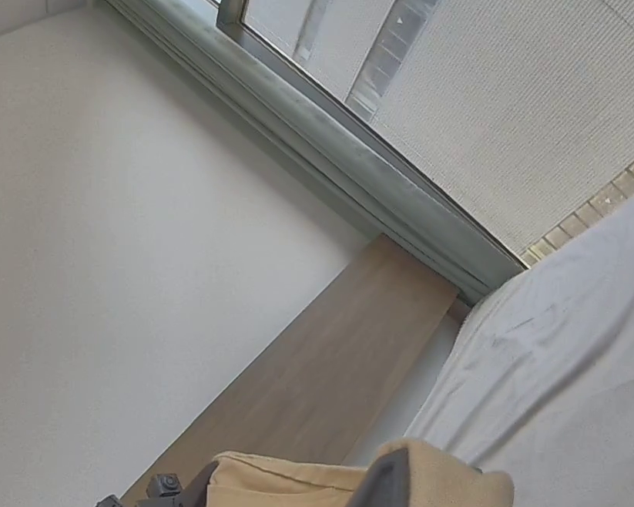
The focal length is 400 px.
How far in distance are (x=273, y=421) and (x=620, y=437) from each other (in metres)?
0.909

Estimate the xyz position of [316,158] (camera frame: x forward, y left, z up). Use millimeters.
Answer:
(1514, 9, 360)

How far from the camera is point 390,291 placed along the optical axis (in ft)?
4.666

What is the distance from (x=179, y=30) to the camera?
1.597 m

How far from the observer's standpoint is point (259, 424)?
3.564ft

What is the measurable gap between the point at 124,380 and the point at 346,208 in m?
0.990

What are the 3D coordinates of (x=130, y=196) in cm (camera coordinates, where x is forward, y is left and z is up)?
(144.2, 68.9, 20.1)

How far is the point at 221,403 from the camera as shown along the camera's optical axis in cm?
110.2

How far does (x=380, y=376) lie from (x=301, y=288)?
1.361 ft

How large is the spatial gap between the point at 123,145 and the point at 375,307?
1.170 m

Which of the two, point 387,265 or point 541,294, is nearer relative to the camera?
point 541,294

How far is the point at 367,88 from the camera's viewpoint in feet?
4.751

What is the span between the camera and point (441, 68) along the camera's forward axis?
47.67 inches

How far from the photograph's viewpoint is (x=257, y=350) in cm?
126.2

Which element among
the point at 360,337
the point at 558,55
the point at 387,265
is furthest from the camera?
the point at 387,265

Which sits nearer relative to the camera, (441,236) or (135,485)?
(135,485)

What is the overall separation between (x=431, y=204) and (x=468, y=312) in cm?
46.9

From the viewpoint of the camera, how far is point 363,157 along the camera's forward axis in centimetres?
140.3

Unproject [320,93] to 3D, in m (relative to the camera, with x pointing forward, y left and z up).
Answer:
(1.567, 0.004, 0.644)

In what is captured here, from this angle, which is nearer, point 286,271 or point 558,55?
point 558,55

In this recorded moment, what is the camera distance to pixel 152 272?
1314 mm

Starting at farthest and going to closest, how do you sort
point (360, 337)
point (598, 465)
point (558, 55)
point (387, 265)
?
point (387, 265)
point (360, 337)
point (558, 55)
point (598, 465)

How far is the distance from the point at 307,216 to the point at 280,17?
2.759ft
